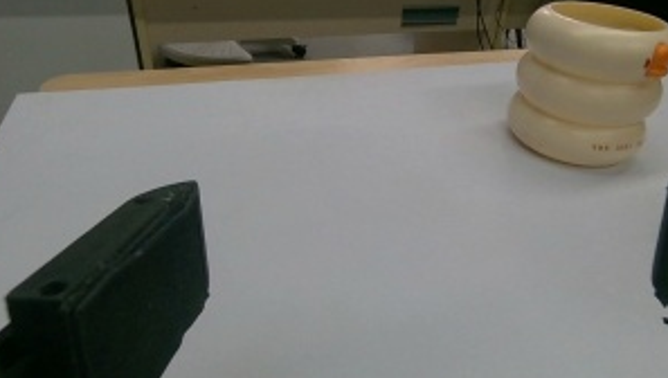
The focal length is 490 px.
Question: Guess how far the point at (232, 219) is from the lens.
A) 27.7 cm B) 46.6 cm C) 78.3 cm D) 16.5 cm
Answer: A) 27.7 cm

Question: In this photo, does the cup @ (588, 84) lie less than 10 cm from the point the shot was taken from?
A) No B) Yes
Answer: A) No

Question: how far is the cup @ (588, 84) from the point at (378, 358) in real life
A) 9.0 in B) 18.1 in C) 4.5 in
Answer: A) 9.0 in

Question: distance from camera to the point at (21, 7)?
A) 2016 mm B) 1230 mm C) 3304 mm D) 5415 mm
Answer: B) 1230 mm

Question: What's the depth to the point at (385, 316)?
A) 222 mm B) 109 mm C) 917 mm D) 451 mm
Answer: A) 222 mm

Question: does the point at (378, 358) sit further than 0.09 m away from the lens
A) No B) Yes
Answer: B) Yes

